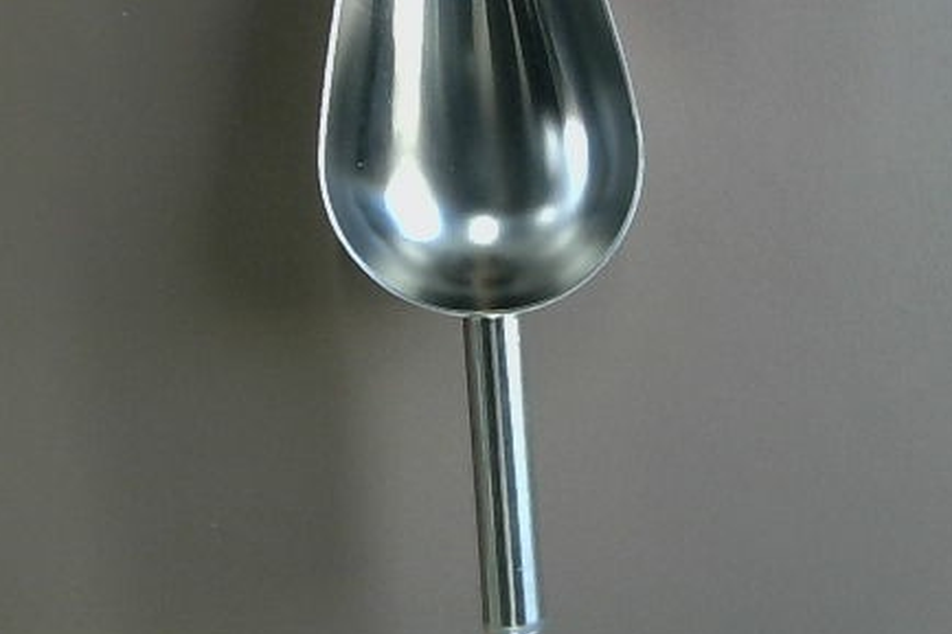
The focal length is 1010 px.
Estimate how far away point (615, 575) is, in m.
0.350
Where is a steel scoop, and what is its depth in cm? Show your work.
Position in the image: (479, 152)
Edges: (341, 238), (606, 257)
Size in the image = √((606 - 341)² + (257 - 238)²) = 266 px
Real size ≈ 7.7 cm
Depth = focal length × real size / size in the image = 1010 × 7.7 / 266 = 29.2 cm
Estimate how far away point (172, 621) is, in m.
0.354
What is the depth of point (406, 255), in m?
0.296
